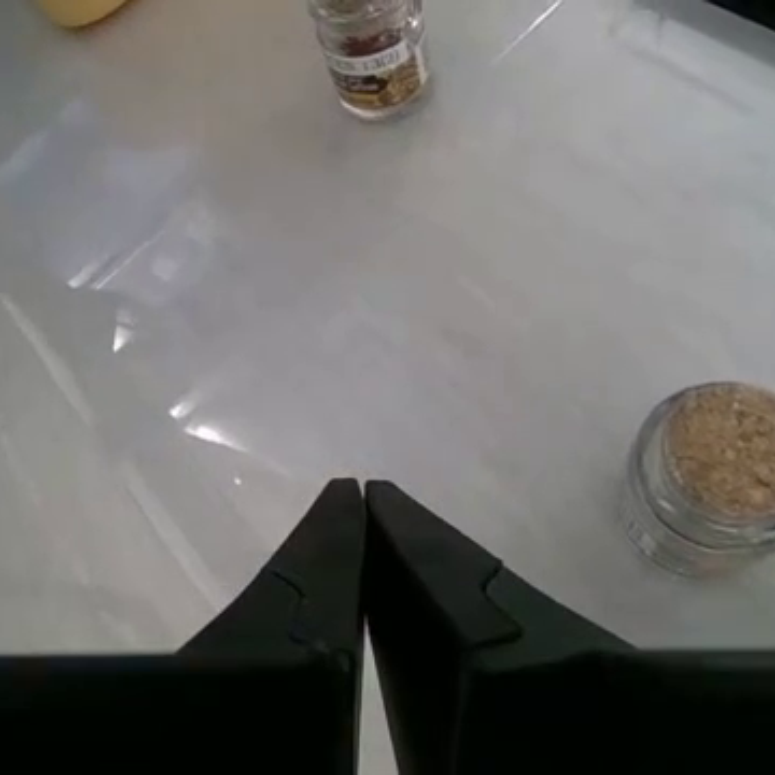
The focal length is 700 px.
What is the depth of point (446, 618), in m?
0.063
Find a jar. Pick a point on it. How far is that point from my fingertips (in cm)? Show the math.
Where the fingertips would meet: pixel (365, 508), depth ≈ 10.9 cm
Jar: pixel (726, 491), depth ≈ 14.9 cm
Forward = object depth − fingertip depth = 14.9 − 10.9 = 4.0 cm
Right of the fingertips ≈ 8.2 cm
Down from the fingertips ≈ 0.4 cm
Distance = √(forward² + right² + down²) = √(4.0² + 8.2² + 0.4²) = 9.1 cm
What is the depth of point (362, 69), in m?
0.272
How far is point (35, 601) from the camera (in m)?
0.261
